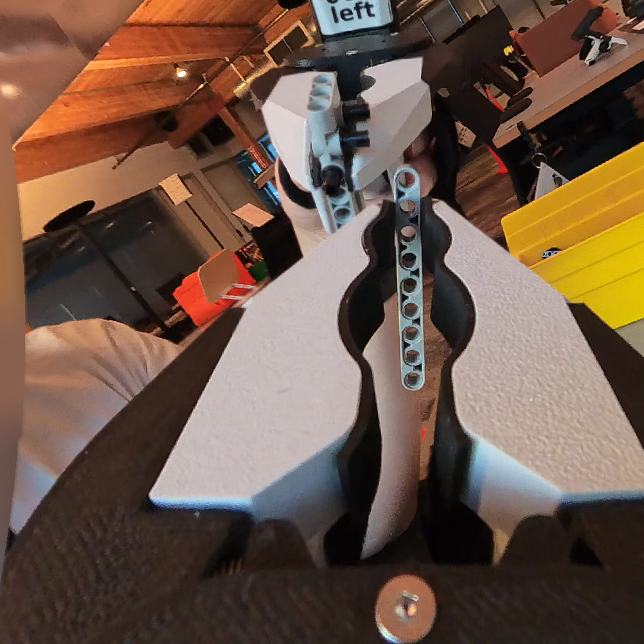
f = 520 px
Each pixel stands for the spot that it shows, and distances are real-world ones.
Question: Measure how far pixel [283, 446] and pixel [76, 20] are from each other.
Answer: 3.871 m

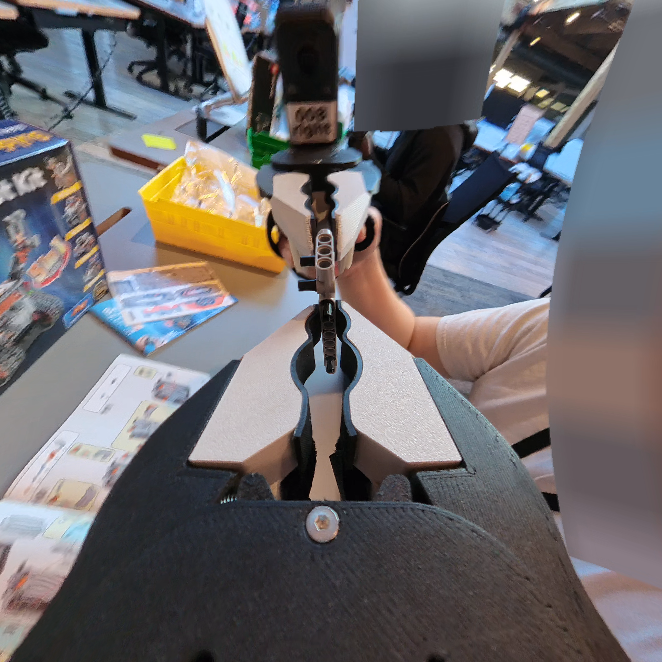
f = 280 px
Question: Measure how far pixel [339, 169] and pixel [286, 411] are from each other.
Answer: 0.199 m

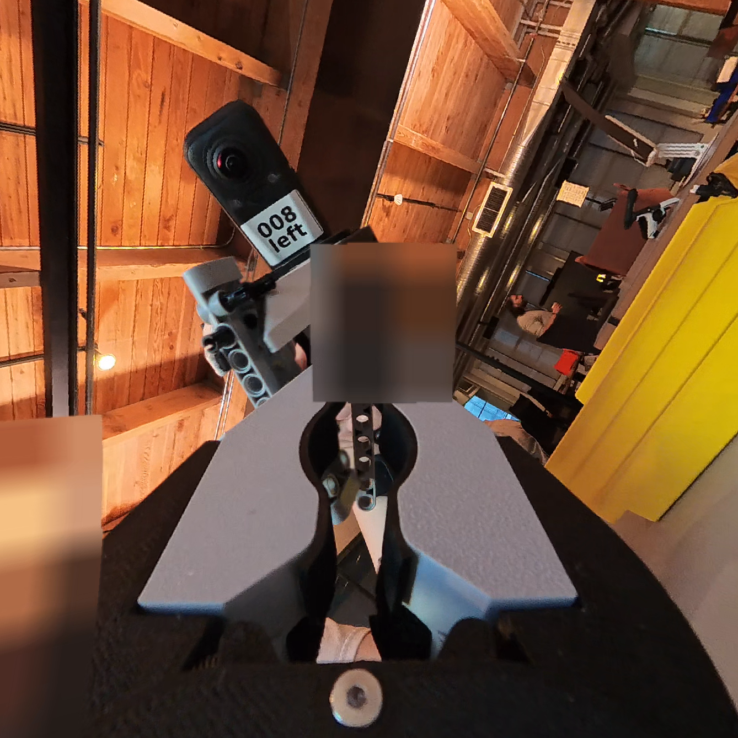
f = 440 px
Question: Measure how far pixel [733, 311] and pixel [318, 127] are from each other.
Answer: 3.135 m

